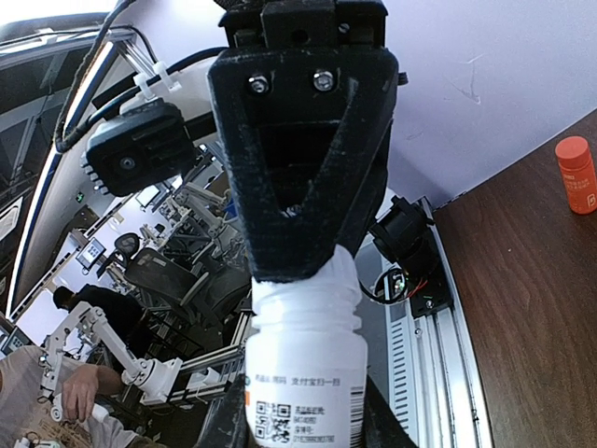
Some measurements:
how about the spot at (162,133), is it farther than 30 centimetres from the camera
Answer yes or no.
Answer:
No.
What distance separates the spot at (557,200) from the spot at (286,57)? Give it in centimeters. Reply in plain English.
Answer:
Going straight from the spot at (557,200) to the spot at (286,57) covers 52.1 centimetres.
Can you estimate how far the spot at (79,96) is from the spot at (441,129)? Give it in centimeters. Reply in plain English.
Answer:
The straight-line distance between the spot at (441,129) and the spot at (79,96) is 371.9 centimetres.
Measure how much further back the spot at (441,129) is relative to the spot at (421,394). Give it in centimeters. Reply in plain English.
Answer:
The spot at (441,129) sits deeper in the scene than the spot at (421,394), by 23.9 centimetres.
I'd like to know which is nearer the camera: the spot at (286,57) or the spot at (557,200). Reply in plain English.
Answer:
Depth-wise, of the spot at (286,57) and the spot at (557,200), the nearer is the spot at (286,57).
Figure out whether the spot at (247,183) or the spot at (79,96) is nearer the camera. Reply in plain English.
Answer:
Comparing how far the spot at (79,96) and the spot at (247,183) are from the camera, the nearer is the spot at (247,183).
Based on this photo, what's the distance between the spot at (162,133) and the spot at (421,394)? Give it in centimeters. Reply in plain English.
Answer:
Taking depth into account, the spot at (162,133) and the spot at (421,394) are 41.0 centimetres apart.
